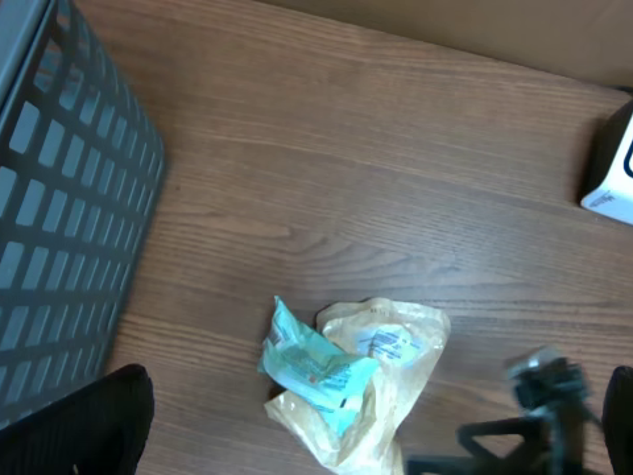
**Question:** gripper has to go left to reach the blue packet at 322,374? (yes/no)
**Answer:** yes

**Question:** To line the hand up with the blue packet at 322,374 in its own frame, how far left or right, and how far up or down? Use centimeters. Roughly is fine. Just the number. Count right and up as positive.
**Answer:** [-4, -20]

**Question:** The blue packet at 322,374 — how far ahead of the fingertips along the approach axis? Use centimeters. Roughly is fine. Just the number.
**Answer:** 21

